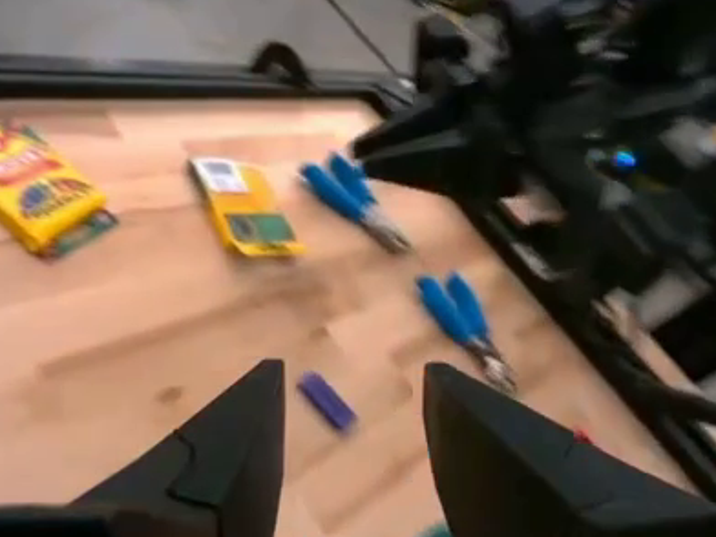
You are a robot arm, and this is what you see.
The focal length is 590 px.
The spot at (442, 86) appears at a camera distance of 36.0 cm.
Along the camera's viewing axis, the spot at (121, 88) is 51.6 cm out.
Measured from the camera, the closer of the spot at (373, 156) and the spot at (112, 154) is the spot at (373, 156).
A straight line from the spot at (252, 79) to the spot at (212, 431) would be 62.2 cm long.
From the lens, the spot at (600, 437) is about 61.9 cm away.
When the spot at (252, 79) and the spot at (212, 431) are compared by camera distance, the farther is the spot at (252, 79).
